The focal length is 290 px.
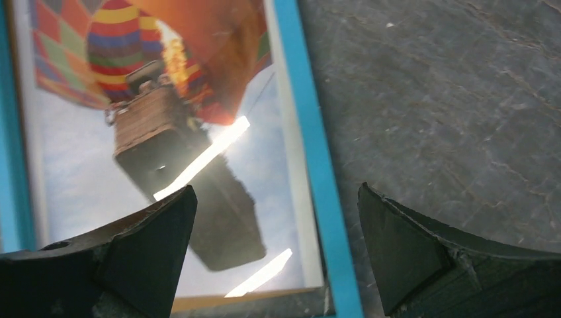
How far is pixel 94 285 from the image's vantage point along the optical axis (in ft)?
0.223

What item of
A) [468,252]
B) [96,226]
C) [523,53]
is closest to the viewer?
[468,252]

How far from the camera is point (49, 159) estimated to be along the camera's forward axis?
0.307 metres

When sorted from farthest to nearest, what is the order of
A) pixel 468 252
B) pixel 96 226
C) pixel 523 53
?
pixel 96 226
pixel 523 53
pixel 468 252

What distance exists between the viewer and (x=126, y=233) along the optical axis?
8.5 cm

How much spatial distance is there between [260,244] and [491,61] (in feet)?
0.838

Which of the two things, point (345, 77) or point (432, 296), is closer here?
point (432, 296)

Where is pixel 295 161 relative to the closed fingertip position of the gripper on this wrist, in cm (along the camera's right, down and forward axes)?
(1.6, -1.6, 11.2)

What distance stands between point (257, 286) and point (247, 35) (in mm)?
237

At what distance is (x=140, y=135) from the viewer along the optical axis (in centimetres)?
28.8

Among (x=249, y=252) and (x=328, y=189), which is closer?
(x=328, y=189)

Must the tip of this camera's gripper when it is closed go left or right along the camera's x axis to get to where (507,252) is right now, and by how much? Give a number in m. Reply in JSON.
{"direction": "right", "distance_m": 0.055}

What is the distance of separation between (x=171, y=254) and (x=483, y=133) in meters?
0.255

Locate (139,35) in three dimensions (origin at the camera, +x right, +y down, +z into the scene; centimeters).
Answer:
(-14.4, -12.9, 29.4)

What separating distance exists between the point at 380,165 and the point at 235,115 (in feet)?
0.462

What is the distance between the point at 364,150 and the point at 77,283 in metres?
0.230

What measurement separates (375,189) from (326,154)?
0.055m

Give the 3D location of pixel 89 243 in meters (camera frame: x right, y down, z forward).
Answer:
(-0.050, 0.022, 0.075)

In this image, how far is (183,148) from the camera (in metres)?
0.280

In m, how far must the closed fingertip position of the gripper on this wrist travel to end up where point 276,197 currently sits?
0.115

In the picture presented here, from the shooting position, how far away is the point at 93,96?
0.300 m

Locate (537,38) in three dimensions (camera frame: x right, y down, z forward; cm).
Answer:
(21.4, -10.1, 23.5)

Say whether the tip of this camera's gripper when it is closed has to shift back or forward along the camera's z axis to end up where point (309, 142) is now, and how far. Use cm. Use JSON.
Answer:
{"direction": "forward", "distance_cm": 9.7}

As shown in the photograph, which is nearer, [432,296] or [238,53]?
[432,296]

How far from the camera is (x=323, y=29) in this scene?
0.265 metres

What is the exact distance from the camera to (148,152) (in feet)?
0.941

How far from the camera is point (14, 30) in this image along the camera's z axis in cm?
32.2
